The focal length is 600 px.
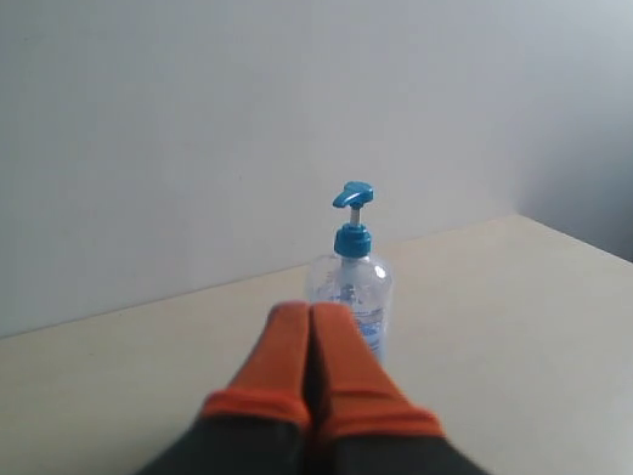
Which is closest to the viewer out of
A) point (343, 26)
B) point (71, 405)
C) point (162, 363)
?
point (71, 405)

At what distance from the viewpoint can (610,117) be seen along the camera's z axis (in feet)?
4.081

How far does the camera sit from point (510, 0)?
0.944 meters

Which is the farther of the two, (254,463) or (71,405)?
(71,405)

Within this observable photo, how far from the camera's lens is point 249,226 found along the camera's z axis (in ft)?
2.801

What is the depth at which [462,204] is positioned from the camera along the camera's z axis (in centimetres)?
109.2

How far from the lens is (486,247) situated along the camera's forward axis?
1.023 m

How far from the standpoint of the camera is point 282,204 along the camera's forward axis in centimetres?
87.0

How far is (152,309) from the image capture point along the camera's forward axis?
0.801m

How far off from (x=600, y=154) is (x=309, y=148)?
0.754 meters

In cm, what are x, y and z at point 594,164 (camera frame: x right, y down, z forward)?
(59.2, -15.6, 128.4)

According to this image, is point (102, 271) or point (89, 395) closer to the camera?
point (89, 395)

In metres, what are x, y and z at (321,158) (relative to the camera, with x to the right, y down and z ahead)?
(0.007, -0.116, 0.872)

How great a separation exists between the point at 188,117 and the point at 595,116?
34.45 inches

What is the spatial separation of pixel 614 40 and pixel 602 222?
1.436 feet

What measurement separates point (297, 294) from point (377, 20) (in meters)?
0.402

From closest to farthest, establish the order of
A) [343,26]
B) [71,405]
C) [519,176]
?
1. [71,405]
2. [343,26]
3. [519,176]

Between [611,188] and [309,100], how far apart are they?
871 millimetres

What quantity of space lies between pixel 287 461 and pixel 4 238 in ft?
2.285

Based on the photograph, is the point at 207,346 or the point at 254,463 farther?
the point at 207,346

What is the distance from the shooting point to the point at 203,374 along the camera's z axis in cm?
68.3

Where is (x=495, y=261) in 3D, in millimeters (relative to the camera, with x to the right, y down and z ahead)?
(288, 38, 977)

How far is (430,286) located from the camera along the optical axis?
2.926 feet
